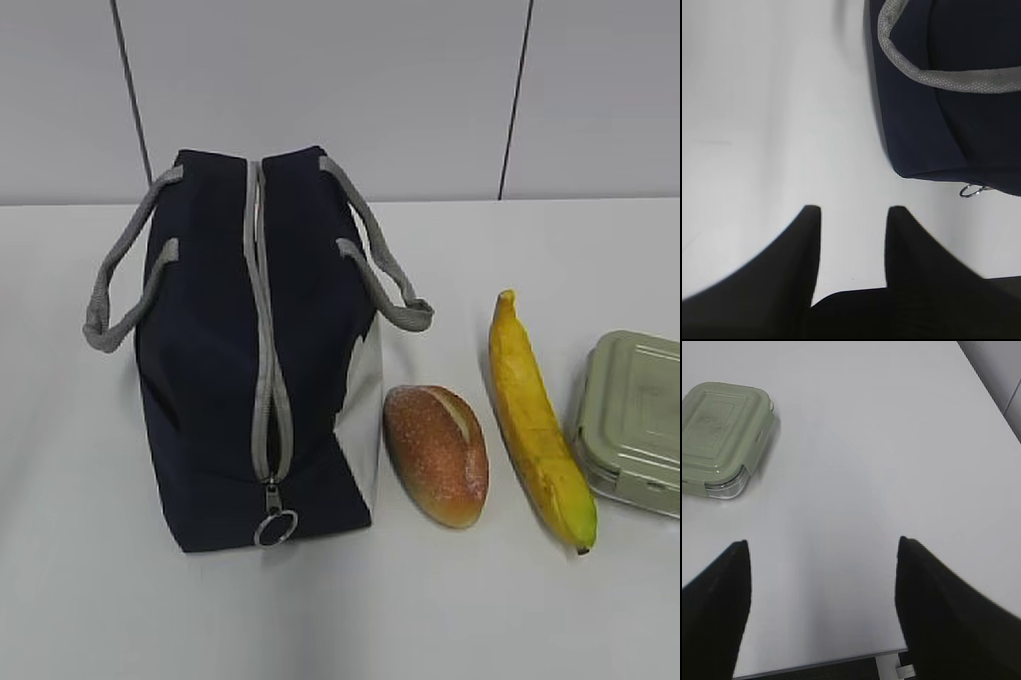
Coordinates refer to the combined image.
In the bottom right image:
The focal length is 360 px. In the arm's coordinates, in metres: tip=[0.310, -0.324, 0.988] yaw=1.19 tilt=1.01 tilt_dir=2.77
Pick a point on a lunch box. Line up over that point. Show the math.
Lunch box: pixel (711, 437)
Where the gripper would land: (824, 665)
Error right in the picture ≈ -0.115 m
Error up in the picture ≈ 0.211 m
Picture right, in the arm's axes = (cos(yaw), sin(yaw)) = (cos(1.19), sin(1.19)) = (0.372, 0.928)
Picture up, in the arm's axes = (-sin(yaw), cos(yaw)) = (-0.928, 0.372)
Move = error right × picture right + error up × picture up = -0.115 × (0.372, 0.928) + 0.211 × (-0.928, 0.372) = (-0.239, -0.028) m
Goal = tip + move = (0.310, -0.324) + (-0.239, -0.028) = (0.071, -0.352) m
Length of the move = √((-0.239)² + (-0.028)²) = 0.241 m
Lined up before moving (within 0.02 m)? 0.241 ≥ 0.02, so no
